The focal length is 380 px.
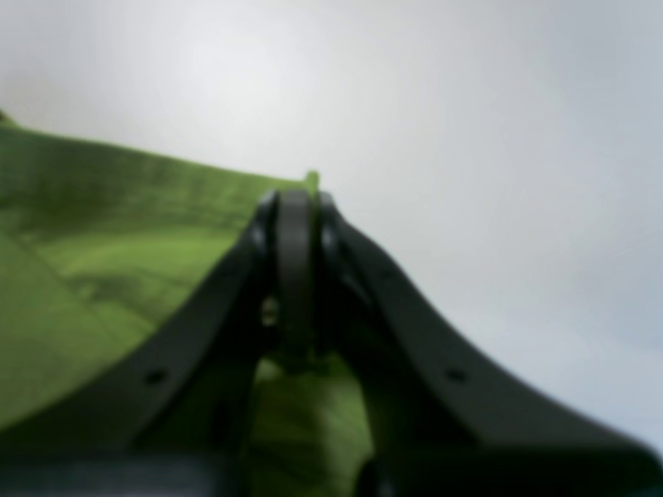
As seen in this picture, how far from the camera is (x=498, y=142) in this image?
5.01 inches

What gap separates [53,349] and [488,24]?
0.177 meters

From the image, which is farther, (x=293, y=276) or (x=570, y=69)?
(x=570, y=69)

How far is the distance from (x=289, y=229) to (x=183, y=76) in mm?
80

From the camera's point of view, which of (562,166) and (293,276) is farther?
(562,166)

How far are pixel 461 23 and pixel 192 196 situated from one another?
4.20 inches

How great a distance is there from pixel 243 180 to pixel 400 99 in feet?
0.194

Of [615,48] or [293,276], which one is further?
[615,48]

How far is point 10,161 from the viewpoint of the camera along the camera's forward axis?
114 mm

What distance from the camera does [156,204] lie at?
0.396 feet

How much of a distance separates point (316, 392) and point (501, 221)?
8.0 cm

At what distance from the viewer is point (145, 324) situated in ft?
0.382

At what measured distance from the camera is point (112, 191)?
0.119 meters

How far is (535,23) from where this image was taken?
0.129 metres

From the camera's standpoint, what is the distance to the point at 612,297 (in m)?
0.124

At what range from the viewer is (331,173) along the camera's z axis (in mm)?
128

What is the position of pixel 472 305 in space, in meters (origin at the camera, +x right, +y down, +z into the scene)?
(0.045, 0.018, 0.125)

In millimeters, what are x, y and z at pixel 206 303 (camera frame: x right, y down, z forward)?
(-25, 11, 74)

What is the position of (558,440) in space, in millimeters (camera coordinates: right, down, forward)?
(28, 24, 48)

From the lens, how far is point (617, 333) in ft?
0.403
